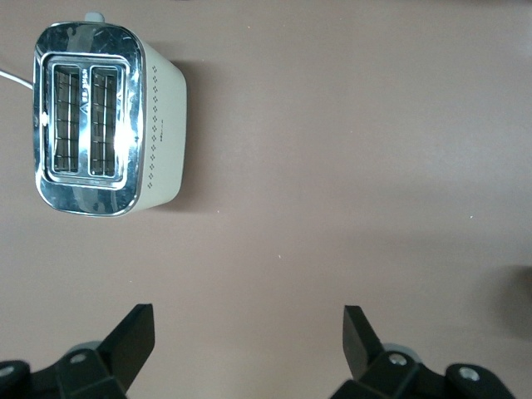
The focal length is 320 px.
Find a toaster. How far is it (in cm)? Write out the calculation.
Location: (110, 97)
Endpoints: (109, 24), (109, 216)
Apparent span = 216 - 24 = 192 px
Physical span ≈ 24.5 cm
Depth = focal length × physical span / apparent span = 320 × 24.5 / 192 = 40.8 cm
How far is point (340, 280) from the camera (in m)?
0.583
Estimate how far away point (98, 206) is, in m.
0.434
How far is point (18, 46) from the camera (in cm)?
59.7
